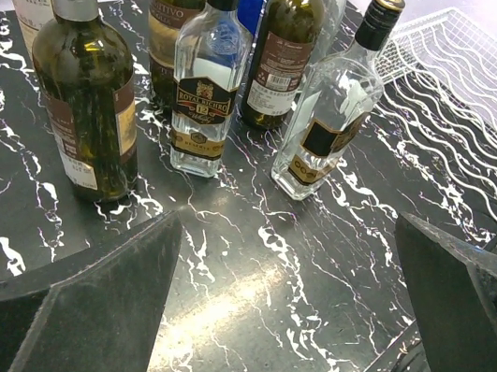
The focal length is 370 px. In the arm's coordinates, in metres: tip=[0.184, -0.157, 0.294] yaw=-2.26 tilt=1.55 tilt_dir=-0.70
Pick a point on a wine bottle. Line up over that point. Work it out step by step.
Wine bottle: at (294, 13)
Going straight down, the gripper lands at: (203, 362)
Gap right in the image ~ 0.030 m
Gap up in the image ~ 0.329 m
Image right, in the arm's axes = (cos(yaw), sin(yaw)) = (cos(-2.26), sin(-2.26)) = (-0.636, -0.772)
Image up, in the arm's axes = (-sin(yaw), cos(yaw)) = (0.772, -0.636)
Move = gap right * image right + gap up * image up = 0.030 * (-0.636, -0.772) + 0.329 * (0.772, -0.636) = (0.235, -0.232) m
Target = tip + move = (0.184, -0.157) + (0.235, -0.232) = (0.419, -0.389) m
Distance to move = sqrt(0.235**2 + (-0.232)**2) = 0.330 m
Lined up before moving (within 0.02 m)? 0.330 >= 0.02, so no
